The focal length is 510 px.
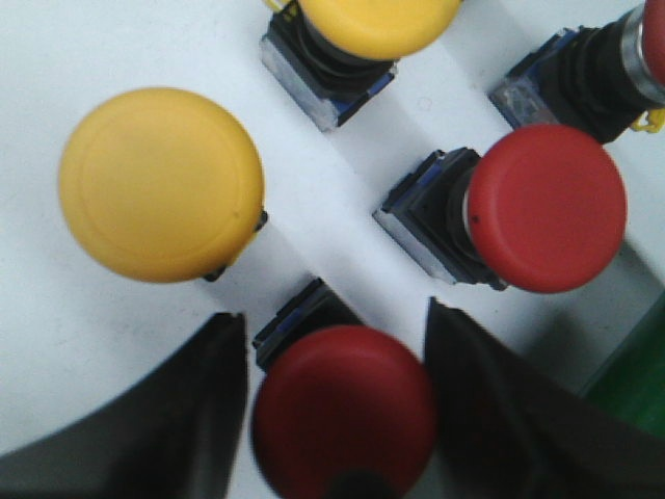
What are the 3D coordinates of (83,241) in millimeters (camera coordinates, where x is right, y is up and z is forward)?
(-47, -3, 96)

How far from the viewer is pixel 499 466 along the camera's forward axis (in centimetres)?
8.2

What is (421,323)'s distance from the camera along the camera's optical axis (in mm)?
187

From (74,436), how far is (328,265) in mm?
115

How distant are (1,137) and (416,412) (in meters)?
0.15

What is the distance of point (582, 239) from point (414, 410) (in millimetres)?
54

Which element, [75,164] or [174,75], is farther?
[174,75]

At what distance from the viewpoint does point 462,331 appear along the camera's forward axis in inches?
4.31

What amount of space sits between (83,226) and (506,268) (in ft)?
0.29

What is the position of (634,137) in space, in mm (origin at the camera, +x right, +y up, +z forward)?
(121, 36, 207)

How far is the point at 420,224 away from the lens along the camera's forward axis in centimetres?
15.1

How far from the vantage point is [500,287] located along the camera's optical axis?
151 millimetres

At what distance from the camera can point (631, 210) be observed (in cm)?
20.5

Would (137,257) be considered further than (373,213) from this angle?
No

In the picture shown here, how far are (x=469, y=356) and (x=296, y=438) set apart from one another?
3.8 cm

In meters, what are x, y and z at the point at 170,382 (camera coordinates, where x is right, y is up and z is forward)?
(-0.028, -0.027, 0.088)

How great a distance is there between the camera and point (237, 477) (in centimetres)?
17.3

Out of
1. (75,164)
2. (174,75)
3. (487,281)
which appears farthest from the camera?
(174,75)

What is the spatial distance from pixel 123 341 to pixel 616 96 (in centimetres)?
16.7

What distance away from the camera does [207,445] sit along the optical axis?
0.09 metres

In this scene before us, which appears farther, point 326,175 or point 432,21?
point 326,175

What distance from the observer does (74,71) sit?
167mm

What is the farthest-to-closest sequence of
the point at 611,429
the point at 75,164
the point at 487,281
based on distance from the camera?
1. the point at 487,281
2. the point at 75,164
3. the point at 611,429
